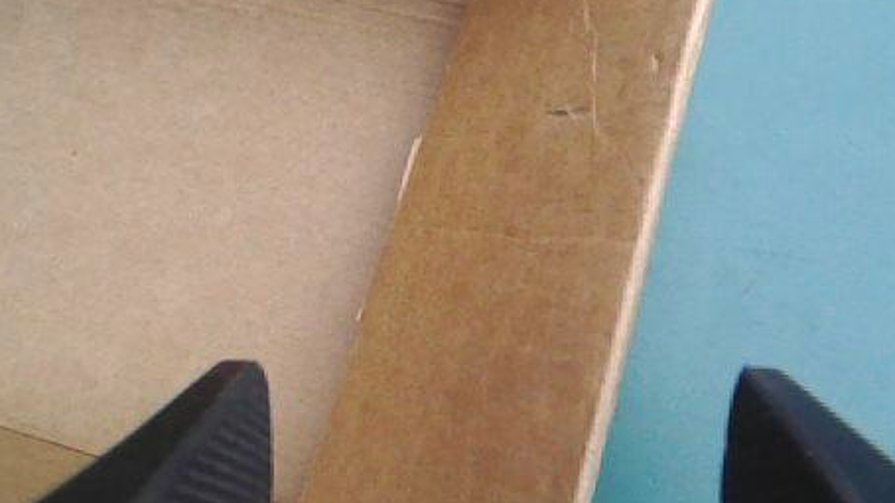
Estimate the distance from the fingertips to the teal-green cover @ <882, 144>. I need it in mm.
Approximately 235 millimeters.
